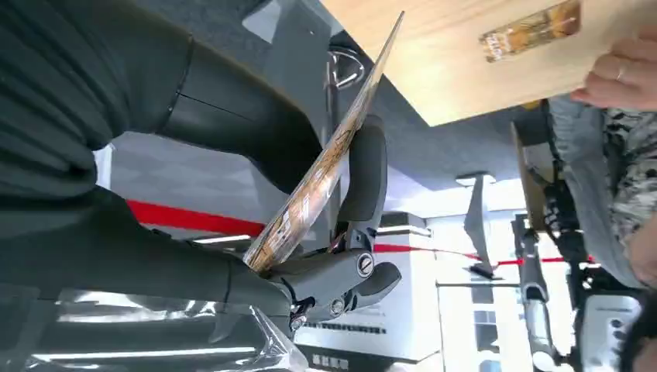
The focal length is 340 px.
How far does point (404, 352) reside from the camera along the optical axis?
471.4 cm

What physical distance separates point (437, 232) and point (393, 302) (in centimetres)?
146.1

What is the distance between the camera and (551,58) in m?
0.369

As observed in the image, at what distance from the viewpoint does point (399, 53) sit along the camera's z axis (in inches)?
14.14

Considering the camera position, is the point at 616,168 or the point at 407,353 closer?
the point at 616,168

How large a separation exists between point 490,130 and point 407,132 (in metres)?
0.603

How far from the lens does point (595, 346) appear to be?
1.301 metres

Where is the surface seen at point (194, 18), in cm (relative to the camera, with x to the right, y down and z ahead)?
(-52.9, -66.8, 131.1)

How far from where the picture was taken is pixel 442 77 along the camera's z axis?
1.319 feet

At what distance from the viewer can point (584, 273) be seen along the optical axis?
1.483 meters

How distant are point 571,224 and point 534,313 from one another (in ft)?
1.469

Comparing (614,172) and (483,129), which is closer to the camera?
(614,172)

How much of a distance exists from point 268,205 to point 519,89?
2.541 feet

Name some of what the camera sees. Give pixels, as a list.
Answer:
- card [325, 166]

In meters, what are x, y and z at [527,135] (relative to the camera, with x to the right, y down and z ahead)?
(1.407, -0.378, 2.365)

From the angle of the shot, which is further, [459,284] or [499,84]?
[459,284]

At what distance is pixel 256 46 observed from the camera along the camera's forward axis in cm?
147.9

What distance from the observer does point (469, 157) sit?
3.007 m
